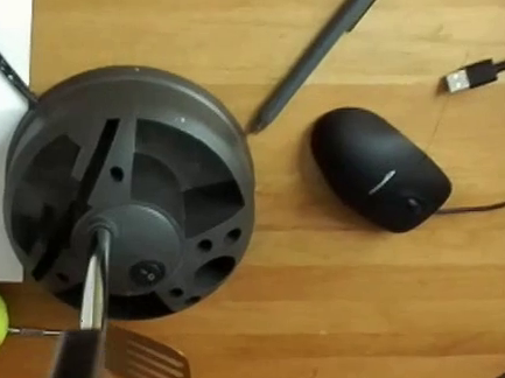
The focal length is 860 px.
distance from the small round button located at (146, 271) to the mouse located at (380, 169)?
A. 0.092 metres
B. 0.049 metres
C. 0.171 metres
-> C.
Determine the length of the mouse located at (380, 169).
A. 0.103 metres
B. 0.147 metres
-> A.
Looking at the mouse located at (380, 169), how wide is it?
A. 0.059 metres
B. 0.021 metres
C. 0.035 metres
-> A.
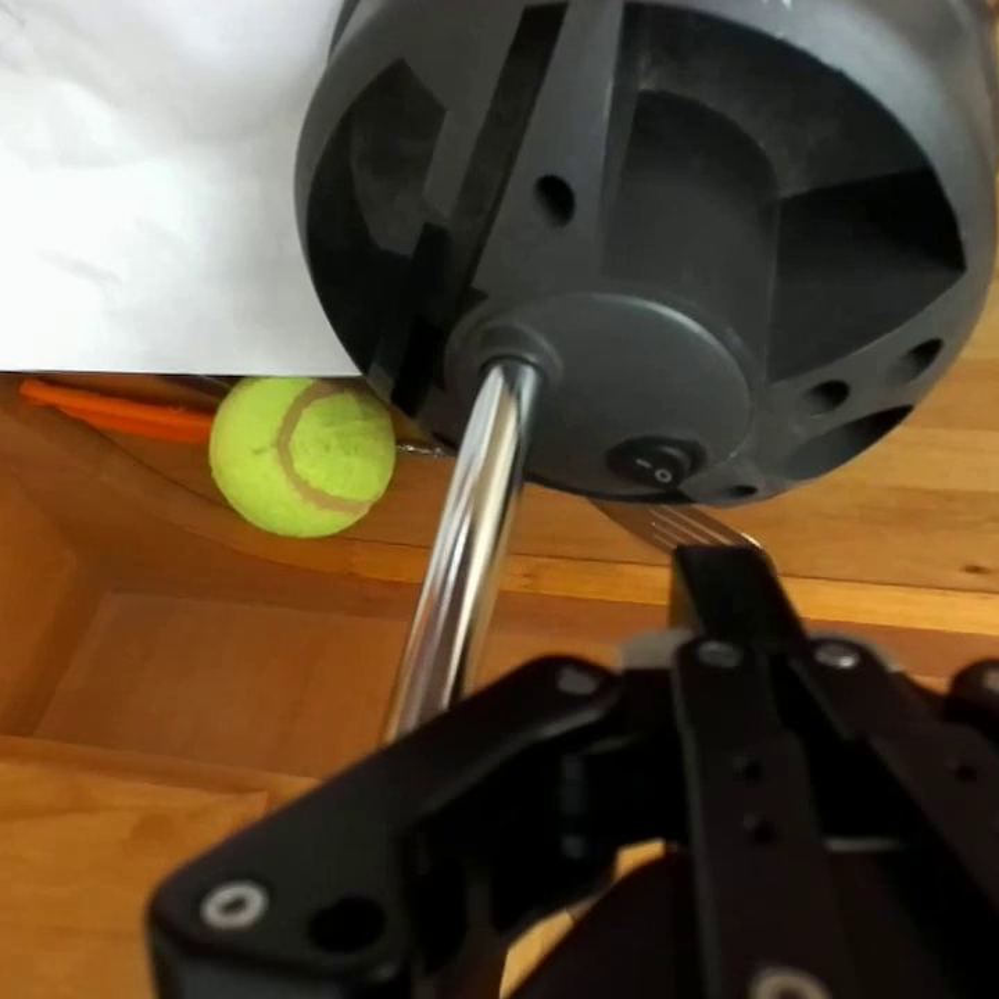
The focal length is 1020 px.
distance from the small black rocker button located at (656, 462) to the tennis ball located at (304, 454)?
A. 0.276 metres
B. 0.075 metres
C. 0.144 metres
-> C.
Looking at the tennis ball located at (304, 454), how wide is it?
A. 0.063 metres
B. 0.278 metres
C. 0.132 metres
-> A.
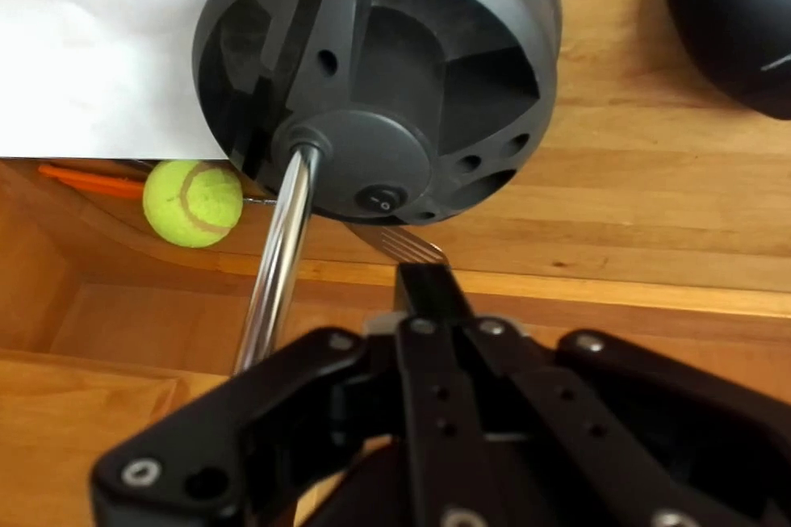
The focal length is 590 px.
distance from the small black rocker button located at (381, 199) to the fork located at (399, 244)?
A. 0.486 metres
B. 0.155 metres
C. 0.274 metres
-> B.
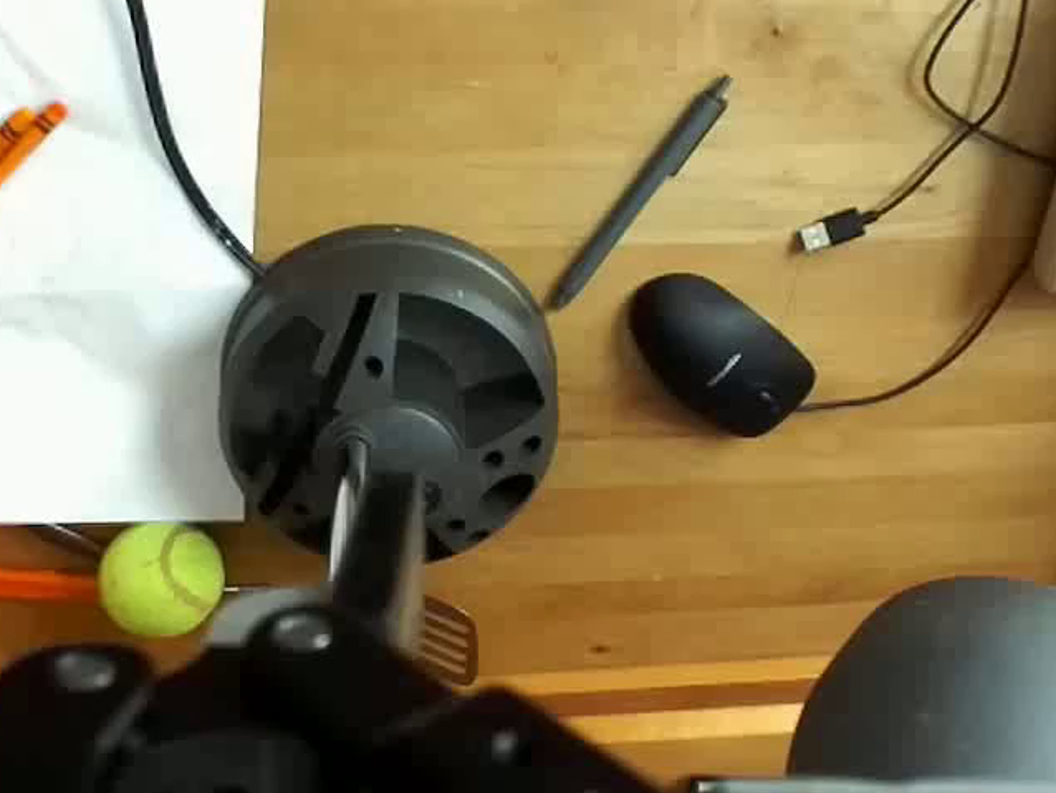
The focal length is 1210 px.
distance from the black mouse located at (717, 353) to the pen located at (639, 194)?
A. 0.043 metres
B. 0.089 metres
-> B.
